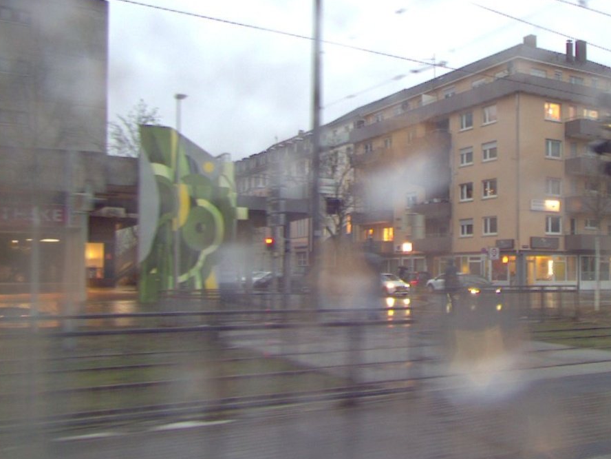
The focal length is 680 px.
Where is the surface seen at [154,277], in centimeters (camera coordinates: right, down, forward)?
(-723, 226, 3364)

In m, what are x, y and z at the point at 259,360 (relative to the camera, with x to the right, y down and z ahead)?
(-0.68, 1.88, 10.18)

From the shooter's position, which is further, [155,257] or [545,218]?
[545,218]

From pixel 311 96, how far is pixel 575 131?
41.0 metres

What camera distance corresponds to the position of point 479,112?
2055 inches

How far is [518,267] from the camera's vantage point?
48.3 m

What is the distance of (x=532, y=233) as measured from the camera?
50116 mm

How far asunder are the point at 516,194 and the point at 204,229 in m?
24.5

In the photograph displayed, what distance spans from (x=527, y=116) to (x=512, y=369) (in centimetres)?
4357

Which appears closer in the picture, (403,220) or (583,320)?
(583,320)

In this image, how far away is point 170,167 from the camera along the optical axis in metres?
34.2

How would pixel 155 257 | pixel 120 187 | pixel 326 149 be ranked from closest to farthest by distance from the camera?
pixel 326 149 → pixel 155 257 → pixel 120 187

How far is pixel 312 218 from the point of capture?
1564 centimetres

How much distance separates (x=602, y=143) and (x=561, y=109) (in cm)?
4602

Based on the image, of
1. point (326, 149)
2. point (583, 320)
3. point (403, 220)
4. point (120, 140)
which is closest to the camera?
point (326, 149)

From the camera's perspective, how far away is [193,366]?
965 centimetres

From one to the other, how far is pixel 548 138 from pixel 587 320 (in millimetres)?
35353

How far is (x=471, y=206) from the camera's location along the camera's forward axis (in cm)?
5255

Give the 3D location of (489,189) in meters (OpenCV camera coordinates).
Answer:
(13.33, -2.82, 47.96)

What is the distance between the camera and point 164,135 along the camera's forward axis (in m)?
34.1

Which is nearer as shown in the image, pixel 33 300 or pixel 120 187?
pixel 33 300

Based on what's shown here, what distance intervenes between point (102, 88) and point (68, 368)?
4665 centimetres

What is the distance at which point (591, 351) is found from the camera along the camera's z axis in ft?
35.0
